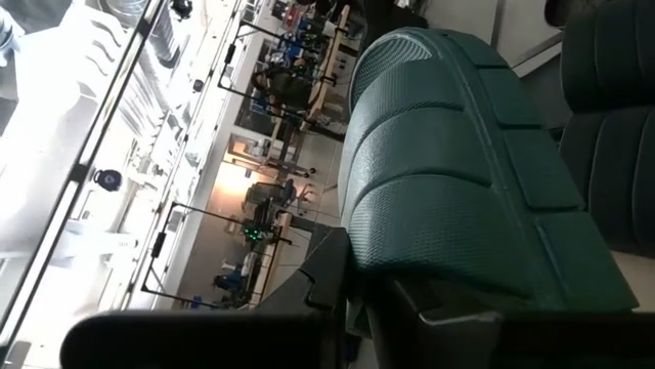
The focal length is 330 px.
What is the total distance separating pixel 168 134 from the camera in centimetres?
404.4

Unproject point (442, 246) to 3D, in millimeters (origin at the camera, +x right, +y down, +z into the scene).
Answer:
(25, 13, 74)

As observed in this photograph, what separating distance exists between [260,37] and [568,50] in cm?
466.3

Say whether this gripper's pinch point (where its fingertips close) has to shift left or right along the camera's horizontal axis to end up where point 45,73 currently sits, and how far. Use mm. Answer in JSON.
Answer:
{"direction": "left", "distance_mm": 1934}

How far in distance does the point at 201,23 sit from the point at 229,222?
259.2cm

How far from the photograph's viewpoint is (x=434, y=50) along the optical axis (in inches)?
4.44

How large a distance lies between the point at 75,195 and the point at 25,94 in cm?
72.7

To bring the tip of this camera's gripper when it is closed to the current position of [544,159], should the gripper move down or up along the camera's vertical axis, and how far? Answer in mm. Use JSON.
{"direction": "up", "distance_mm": 27}

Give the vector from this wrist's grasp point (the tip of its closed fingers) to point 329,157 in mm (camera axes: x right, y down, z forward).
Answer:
(-20, -416, 4225)

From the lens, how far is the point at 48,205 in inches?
92.99

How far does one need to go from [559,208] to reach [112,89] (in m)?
3.174

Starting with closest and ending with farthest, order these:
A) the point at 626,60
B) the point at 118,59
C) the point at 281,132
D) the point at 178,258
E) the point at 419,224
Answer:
the point at 419,224 → the point at 626,60 → the point at 118,59 → the point at 178,258 → the point at 281,132

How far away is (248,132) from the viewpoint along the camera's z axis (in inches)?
166.27

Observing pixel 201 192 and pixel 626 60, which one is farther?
pixel 201 192

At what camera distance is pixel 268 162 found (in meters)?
4.157

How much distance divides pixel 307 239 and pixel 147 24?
232.0cm

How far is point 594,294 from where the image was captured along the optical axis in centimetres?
7.3

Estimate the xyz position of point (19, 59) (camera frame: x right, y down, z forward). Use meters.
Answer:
(-1.893, -0.780, 2.007)

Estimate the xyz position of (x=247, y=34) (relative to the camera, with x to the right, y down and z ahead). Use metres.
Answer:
(-1.084, -2.012, 4.329)

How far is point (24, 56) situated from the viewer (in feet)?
6.652

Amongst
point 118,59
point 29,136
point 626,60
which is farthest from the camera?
point 118,59

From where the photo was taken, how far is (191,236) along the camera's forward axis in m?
3.903

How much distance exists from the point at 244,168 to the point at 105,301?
2145mm

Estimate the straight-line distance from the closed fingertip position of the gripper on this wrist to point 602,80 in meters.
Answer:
0.235

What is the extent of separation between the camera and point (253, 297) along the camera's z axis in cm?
304.7

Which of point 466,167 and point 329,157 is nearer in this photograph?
point 466,167
